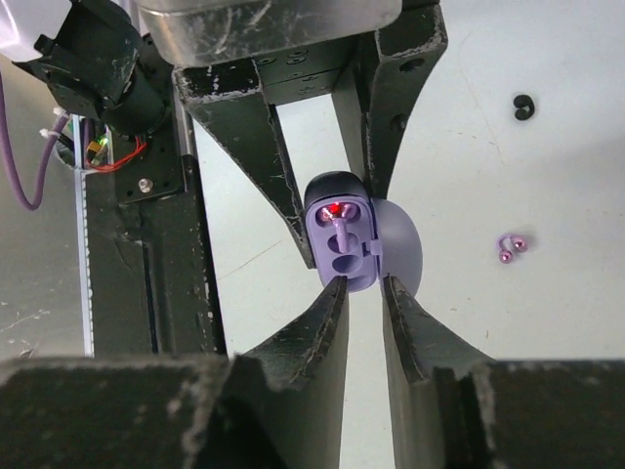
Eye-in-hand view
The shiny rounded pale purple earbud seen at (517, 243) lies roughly 290 mm from the fingertips.
